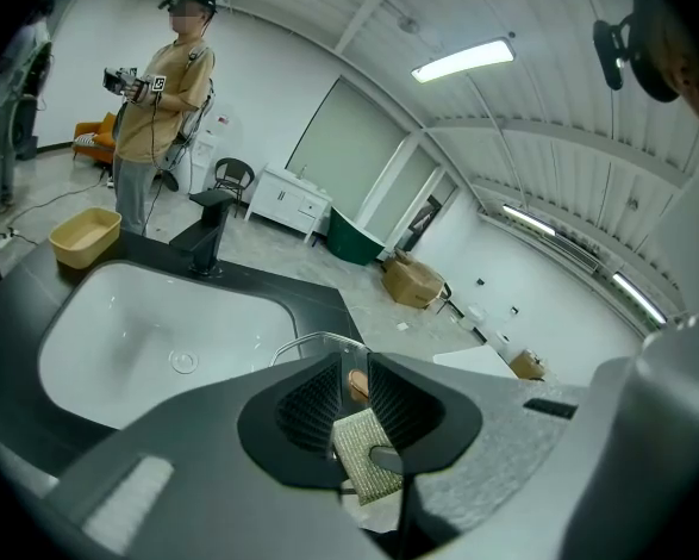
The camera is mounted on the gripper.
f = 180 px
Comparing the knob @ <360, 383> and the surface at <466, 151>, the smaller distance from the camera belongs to the knob @ <360, 383>.
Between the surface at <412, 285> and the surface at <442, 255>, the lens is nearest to the surface at <412, 285>.
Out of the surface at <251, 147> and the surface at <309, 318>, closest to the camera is the surface at <309, 318>.
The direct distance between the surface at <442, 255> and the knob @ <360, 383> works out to 4.99 m.
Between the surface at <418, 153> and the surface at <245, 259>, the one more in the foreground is the surface at <245, 259>.
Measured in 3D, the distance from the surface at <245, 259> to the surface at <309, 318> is 1.56 m.
